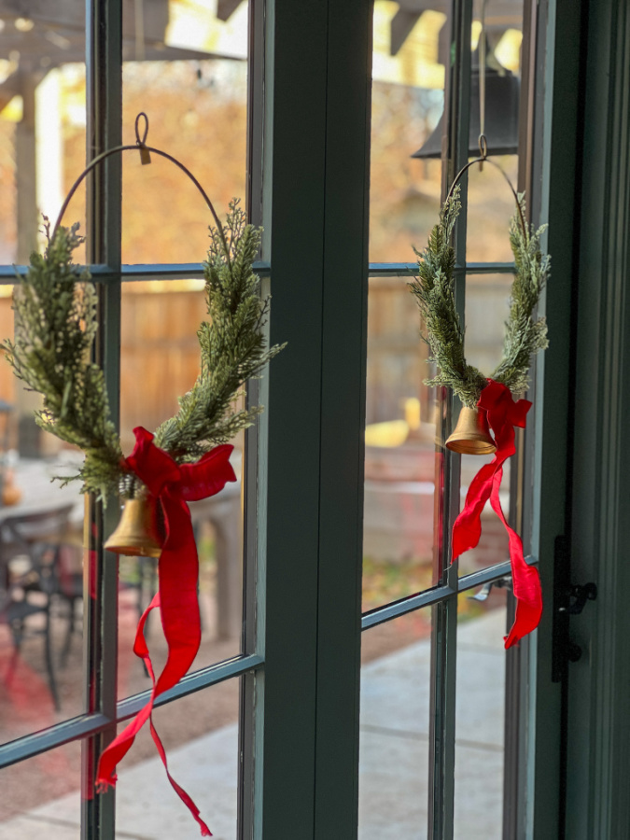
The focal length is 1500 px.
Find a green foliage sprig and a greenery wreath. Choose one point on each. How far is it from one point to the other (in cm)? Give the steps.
Green foliage sprig: pixel (224, 344), depth ≈ 160.3 cm
Greenery wreath: pixel (448, 317), depth ≈ 191.3 cm
Difference in the image plane ≈ 27.1 cm
Depth difference = 191.3 - 160.3 = 31.0 cm
Total distance = √(difference in the image plane² + depth difference²) = √(27.1² + 31.0²) = 41.2 cm
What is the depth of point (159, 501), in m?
1.571
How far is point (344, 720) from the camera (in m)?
1.966
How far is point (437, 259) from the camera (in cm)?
191.0
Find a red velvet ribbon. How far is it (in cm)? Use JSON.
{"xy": [490, 491], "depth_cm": 192.5}
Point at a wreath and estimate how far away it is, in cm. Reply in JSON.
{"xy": [488, 391], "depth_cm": 190.4}
